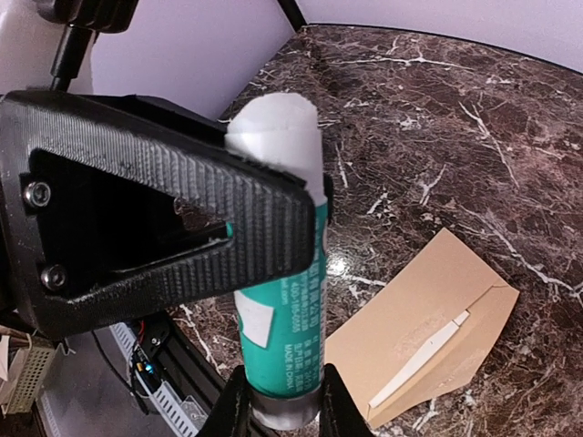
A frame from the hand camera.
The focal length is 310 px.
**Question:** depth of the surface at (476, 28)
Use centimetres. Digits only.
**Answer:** 43.0

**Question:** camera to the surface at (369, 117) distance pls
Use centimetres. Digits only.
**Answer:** 47.2

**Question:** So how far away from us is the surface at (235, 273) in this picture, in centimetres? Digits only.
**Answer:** 6.1

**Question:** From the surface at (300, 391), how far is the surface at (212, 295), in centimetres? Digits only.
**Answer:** 4.0

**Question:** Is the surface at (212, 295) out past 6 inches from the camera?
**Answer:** no

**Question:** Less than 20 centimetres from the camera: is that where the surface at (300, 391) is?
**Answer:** yes

